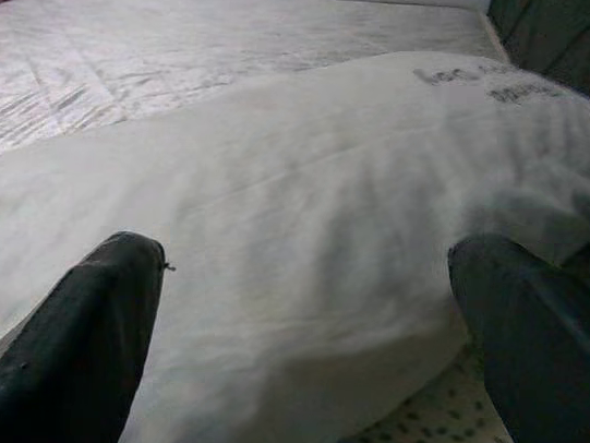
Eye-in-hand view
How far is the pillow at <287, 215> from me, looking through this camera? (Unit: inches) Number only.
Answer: 9.6
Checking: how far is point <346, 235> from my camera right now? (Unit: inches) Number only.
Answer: 9.7
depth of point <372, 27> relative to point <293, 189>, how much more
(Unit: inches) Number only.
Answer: 31.0
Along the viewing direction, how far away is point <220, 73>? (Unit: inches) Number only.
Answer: 31.8
